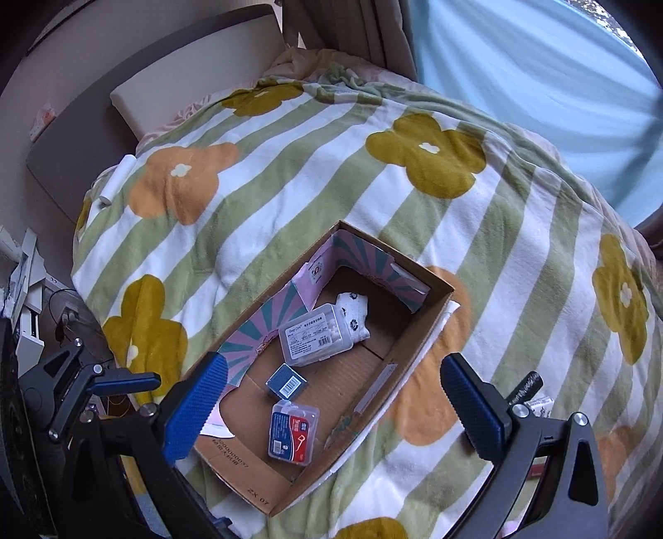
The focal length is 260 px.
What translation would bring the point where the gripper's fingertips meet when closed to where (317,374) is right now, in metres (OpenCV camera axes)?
(-0.020, 0.087, 0.201)

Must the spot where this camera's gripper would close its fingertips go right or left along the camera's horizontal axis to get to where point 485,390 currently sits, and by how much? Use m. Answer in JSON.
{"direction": "right", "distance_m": 0.057}

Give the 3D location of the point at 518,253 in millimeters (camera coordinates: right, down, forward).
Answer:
(320, -52, 348)

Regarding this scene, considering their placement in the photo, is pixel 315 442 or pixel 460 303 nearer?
pixel 315 442

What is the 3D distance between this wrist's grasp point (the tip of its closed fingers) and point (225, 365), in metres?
0.055

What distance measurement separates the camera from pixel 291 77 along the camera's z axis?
66.9cm

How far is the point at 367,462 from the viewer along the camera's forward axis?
27.4 centimetres

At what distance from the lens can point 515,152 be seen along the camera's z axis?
416 millimetres

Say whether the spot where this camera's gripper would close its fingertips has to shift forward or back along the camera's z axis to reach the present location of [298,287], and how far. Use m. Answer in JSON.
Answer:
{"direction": "forward", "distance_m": 0.177}

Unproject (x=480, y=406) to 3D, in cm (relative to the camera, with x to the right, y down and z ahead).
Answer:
(5.4, 4.4, 7.2)

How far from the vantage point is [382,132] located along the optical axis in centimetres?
50.3

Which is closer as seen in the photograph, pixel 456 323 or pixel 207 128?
pixel 456 323

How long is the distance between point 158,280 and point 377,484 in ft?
1.651

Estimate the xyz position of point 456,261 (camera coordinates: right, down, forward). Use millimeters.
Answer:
(201, -37, 375)

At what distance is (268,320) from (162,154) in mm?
514

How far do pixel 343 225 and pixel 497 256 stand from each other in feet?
0.890

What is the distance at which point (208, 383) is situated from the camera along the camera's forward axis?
0.299 ft

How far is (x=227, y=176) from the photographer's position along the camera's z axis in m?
0.458

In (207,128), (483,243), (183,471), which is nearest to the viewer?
(183,471)

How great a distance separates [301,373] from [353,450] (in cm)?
14.6

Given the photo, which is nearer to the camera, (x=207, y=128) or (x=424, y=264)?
(x=424, y=264)

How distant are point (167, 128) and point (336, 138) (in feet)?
1.764

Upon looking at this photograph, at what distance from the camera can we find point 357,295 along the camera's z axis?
343mm

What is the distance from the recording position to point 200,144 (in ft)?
1.729

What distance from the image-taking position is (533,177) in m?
0.397

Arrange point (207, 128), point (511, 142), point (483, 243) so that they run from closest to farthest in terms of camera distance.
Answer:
point (483, 243)
point (511, 142)
point (207, 128)

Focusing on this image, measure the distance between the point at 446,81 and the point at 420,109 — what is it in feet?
1.242
